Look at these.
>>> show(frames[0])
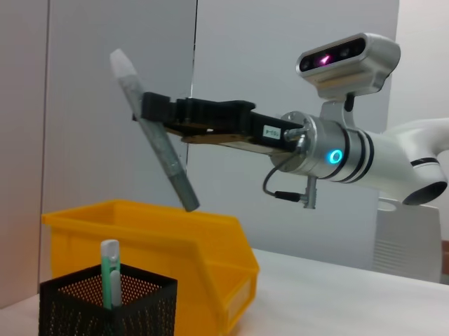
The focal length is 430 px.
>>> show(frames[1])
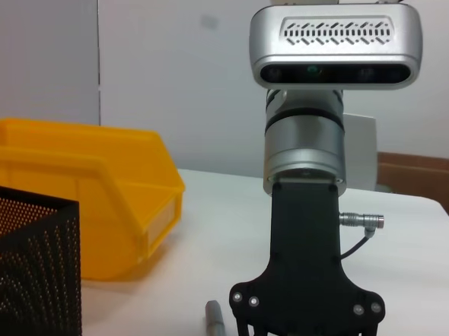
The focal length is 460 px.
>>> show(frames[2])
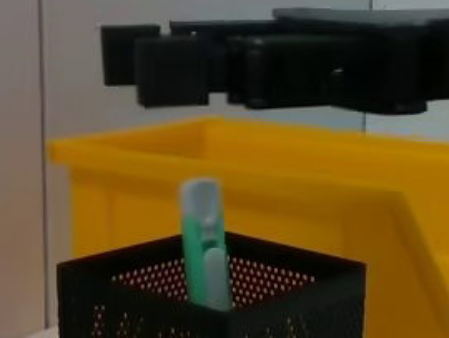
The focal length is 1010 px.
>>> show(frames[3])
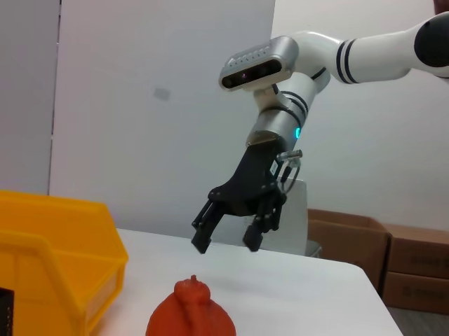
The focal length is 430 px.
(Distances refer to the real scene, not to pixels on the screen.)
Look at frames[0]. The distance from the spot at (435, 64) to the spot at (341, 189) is 148.5 cm.
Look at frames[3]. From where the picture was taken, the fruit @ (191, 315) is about 38.3 cm away.
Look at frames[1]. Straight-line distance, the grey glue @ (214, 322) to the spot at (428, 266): 27.1 cm.
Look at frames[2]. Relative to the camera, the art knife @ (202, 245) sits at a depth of 33.5 cm.
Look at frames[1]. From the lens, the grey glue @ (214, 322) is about 35.1 cm away.
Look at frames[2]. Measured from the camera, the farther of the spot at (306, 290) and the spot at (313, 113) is the spot at (313, 113).
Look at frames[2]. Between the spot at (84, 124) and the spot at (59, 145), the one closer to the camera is the spot at (59, 145).
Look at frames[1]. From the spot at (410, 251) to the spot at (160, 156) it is 30.5 cm.
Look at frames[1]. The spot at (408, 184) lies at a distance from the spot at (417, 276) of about 211.7 cm.
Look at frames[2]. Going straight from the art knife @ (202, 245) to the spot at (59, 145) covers 17.5 cm.
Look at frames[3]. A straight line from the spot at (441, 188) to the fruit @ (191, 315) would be 274.1 cm long.
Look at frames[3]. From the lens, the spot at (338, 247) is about 251.2 cm away.
